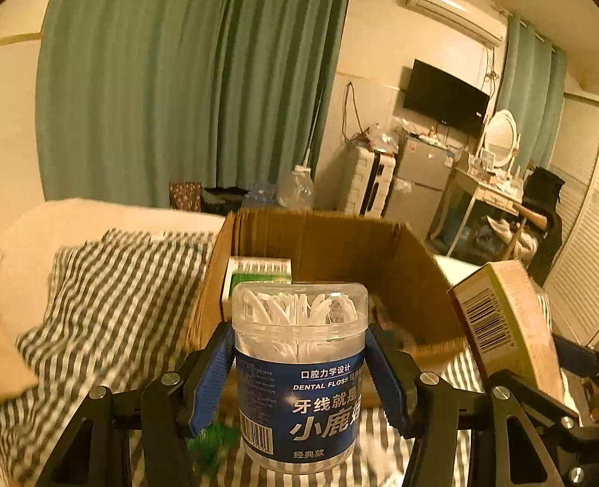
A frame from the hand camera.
The estimated depth of point (x=165, y=362) from the camera is 0.29 metres.
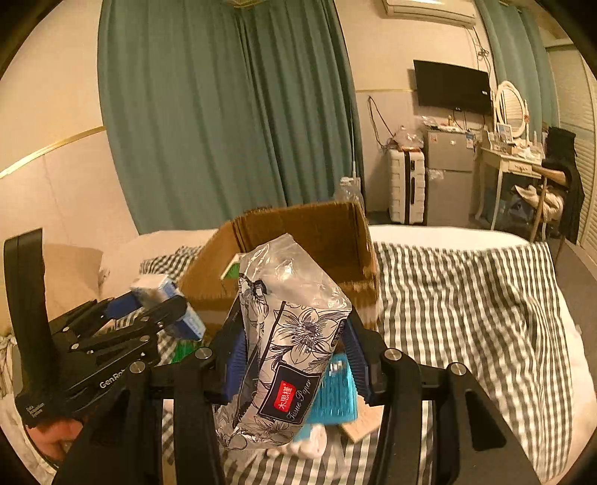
The estimated depth of point (x=208, y=227) from the camera is 1.43 metres.
